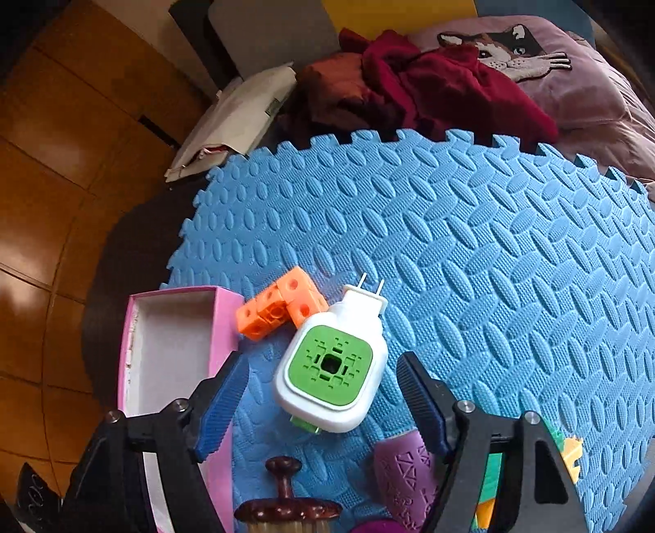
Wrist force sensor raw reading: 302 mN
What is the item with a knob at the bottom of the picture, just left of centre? A brush with a dark wooden handle
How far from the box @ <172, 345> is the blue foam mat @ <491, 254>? About 29.8 cm, straight-line.
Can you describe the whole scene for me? A two-fingered gripper reaches over a textured blue foam mat holding several small items, including a white and green plug-like device, orange cubes, a pink-edged box and a brush with a dark wooden handle. Dark red cloth and a pink fabric item with a printed figure lie beyond the mat. Brown floor tiles show on the left.
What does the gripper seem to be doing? Reaching to pick up small items
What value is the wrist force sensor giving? 302 mN
